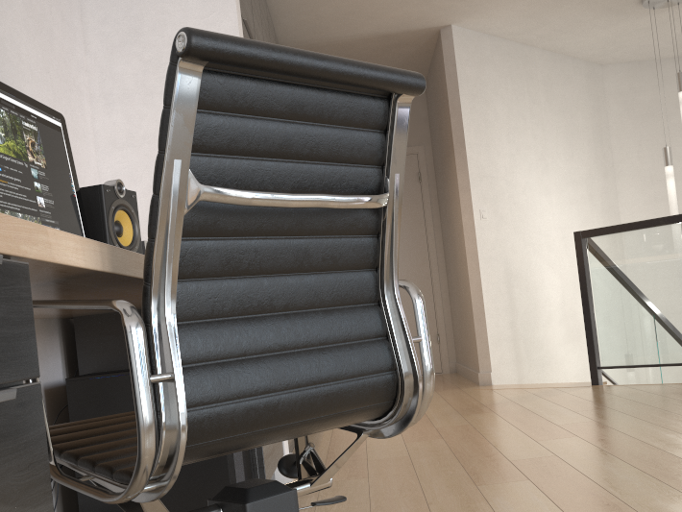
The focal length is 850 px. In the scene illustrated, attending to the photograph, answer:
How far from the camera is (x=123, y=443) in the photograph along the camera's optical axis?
1.33 meters

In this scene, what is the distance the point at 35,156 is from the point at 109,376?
2.11 feet

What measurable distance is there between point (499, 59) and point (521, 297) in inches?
74.8

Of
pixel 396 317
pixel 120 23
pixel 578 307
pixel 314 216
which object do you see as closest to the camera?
pixel 314 216

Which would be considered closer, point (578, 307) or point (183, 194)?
point (183, 194)

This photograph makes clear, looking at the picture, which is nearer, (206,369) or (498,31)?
(206,369)

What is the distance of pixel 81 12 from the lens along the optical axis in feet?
11.1

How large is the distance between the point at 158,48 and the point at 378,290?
2.25 m

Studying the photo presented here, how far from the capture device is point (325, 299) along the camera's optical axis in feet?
4.48

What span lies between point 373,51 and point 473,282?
2038 millimetres

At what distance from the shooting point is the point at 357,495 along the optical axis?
2891 mm

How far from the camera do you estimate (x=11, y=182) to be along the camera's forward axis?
208cm

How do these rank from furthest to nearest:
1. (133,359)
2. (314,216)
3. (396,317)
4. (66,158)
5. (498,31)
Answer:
(498,31) > (66,158) > (396,317) > (314,216) > (133,359)

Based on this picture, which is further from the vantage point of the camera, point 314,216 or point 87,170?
point 87,170

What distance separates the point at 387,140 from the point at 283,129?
0.22 meters

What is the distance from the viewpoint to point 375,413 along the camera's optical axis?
1438 millimetres

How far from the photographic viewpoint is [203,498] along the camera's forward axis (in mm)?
2408

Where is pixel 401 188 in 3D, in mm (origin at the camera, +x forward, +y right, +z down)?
(1439, 101, -113)

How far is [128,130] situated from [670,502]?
7.70ft

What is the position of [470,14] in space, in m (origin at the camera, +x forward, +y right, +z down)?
(6.24, 0.94, -1.75)

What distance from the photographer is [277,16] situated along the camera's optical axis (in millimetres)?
5891

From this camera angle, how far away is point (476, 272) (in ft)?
20.6

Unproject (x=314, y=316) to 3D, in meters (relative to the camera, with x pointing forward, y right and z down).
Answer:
(1.35, -0.04, 0.10)
